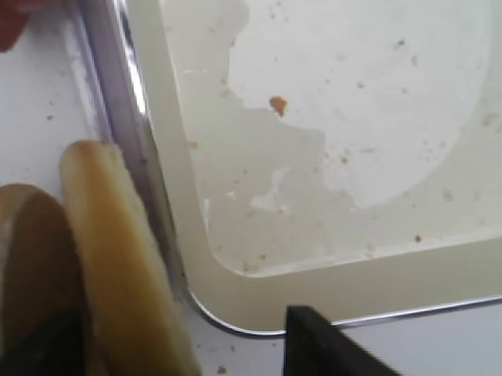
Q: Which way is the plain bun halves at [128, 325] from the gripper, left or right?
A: left
